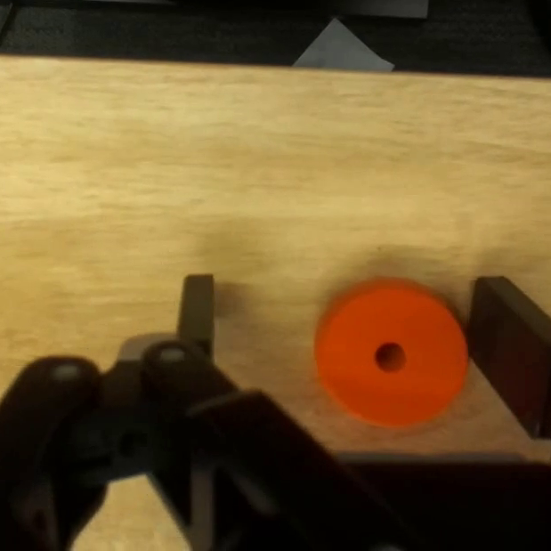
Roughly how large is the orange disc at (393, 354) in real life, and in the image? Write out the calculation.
Actual span ≈ 3.7 cm
Edge pixels: (327, 309), (454, 396)
Span in the image = √((454 - 327)² + (396 - 309)²) = 154 px
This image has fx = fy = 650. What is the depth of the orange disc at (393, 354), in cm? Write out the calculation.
Depth = focal length · actual span / span in the image = 650 · 3.7 / 154 = 15.6 cm
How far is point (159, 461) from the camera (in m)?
0.119
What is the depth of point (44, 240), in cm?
17.6
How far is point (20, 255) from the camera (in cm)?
17.7
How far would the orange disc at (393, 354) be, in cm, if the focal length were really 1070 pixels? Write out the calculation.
Depth = focal length · actual span / span in the image = 1070 · 3.7 / 154 = 25.7 cm
